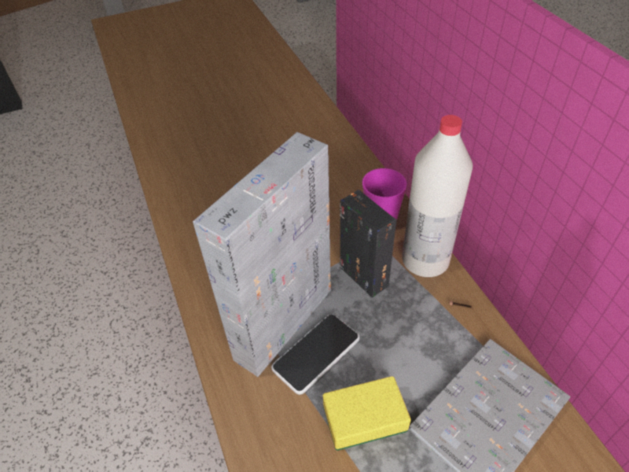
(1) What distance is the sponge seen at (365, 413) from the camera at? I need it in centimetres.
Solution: 76.9 cm
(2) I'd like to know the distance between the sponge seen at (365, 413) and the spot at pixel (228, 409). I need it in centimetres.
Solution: 21.2 cm
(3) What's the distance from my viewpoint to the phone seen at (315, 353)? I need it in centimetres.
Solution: 87.2 cm
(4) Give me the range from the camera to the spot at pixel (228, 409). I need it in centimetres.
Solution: 82.2 cm
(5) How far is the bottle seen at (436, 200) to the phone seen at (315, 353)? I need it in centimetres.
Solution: 31.1 cm
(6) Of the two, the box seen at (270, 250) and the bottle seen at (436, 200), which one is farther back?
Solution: the bottle
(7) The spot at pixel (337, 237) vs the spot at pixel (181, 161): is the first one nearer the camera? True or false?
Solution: true
